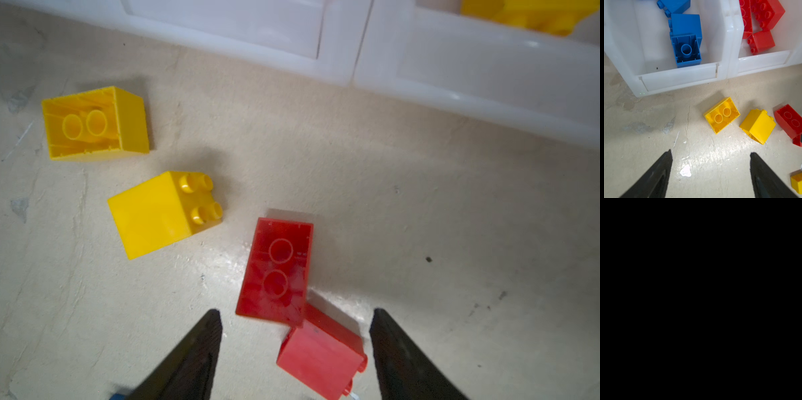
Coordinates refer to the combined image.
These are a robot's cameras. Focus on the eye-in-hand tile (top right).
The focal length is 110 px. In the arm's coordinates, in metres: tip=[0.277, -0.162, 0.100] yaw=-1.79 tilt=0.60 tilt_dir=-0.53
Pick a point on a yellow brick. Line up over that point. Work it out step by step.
Yellow brick: at (722, 115)
Going straight down, the gripper lands at: (699, 135)
Offset right in the image ≈ 0.033 m
Offset up in the image ≈ 0.032 m
Image right, in the arm's axes = (cos(yaw), sin(yaw)) = (cos(-1.79), sin(-1.79)) = (-0.217, -0.976)
Image up, in the arm's axes = (-sin(yaw), cos(yaw)) = (0.976, -0.217)
Move = offset right × image right + offset up × image up = 0.033 × (-0.217, -0.976) + 0.032 × (0.976, -0.217) = (0.024, -0.039) m
Goal = tip + move = (0.277, -0.162) + (0.024, -0.039) = (0.301, -0.201) m
Distance to move = √(0.024² + (-0.039)²) = 0.046 m
Lined up before the move (within 0.02 m)? 0.046 ≥ 0.02, so no
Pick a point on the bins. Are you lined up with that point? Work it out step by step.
Bins: at (678, 80)
Going straight down, the gripper lands at: (699, 135)
Offset right in the image ≈ -0.031 m
Offset up in the image ≈ 0.073 m
Image right, in the arm's axes = (cos(yaw), sin(yaw)) = (cos(-1.79), sin(-1.79)) = (-0.217, -0.976)
Image up, in the arm's axes = (-sin(yaw), cos(yaw)) = (0.976, -0.217)
Move = offset right × image right + offset up × image up = -0.031 × (-0.217, -0.976) + 0.073 × (0.976, -0.217) = (0.078, 0.014) m
Goal = tip + move = (0.277, -0.162) + (0.078, 0.014) = (0.355, -0.148) m
Distance to move = √(0.078² + 0.014²) = 0.079 m
Lined up (within 0.02 m)? 0.079 ≥ 0.02, so no
